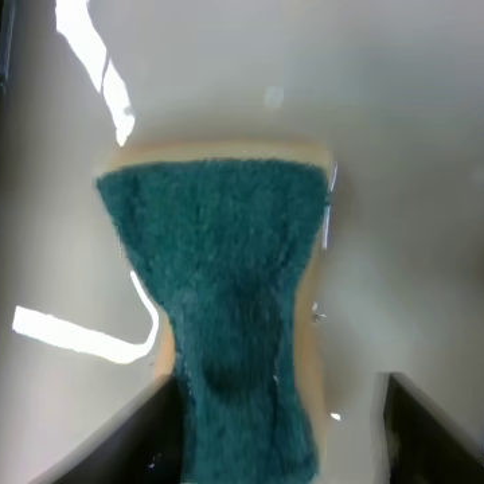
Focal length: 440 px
* **finger-to-sponge seen at [217, 203] gap:** 2 inches.
